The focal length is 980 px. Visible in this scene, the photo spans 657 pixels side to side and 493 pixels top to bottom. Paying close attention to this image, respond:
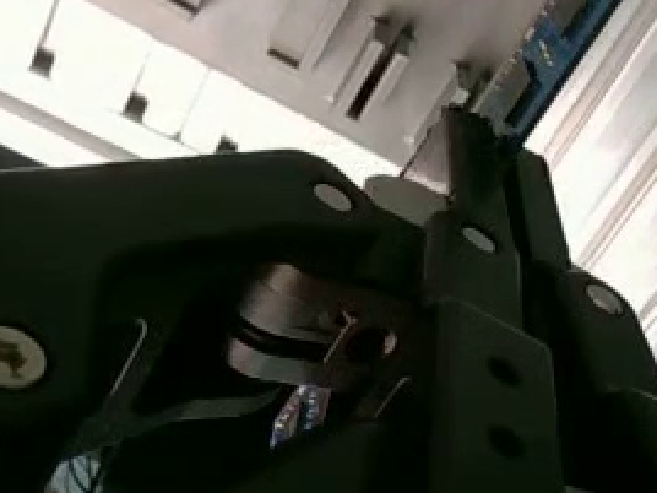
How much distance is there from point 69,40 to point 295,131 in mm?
94

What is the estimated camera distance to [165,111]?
401mm

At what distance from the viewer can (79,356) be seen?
0.081 m

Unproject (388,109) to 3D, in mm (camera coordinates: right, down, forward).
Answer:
(24, -54, 382)

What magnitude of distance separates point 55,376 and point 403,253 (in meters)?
0.056

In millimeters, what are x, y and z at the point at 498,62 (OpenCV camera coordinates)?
(66, -71, 369)

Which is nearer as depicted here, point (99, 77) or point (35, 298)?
point (35, 298)

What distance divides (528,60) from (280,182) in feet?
0.222

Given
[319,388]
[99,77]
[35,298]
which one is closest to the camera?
[35,298]

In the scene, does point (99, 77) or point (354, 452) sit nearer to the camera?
point (354, 452)

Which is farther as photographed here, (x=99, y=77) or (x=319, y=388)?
(x=99, y=77)

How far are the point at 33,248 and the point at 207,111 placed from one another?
31.5 cm

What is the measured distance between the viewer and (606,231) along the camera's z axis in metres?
0.406

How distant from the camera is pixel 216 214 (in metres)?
0.106

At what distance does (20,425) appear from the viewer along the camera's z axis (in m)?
0.073

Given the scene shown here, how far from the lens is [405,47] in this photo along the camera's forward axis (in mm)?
360

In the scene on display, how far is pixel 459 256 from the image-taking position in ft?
0.389

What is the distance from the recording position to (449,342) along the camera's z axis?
0.096 metres

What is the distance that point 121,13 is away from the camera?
376 millimetres

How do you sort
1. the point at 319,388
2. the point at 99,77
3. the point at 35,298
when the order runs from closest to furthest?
the point at 35,298 → the point at 319,388 → the point at 99,77

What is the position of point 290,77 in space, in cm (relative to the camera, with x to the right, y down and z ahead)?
(-1.4, -6.5, 38.0)

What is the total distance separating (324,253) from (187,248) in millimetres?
19
